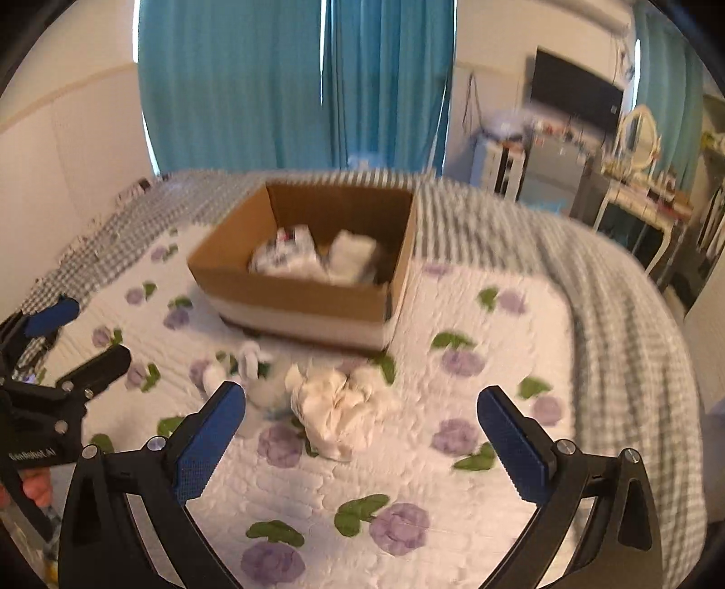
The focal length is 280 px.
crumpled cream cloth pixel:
[338, 408]
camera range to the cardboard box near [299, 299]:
0.24 m.
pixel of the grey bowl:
Not in this picture.
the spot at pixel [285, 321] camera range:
0.27 m.
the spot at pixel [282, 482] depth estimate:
0.20 m.
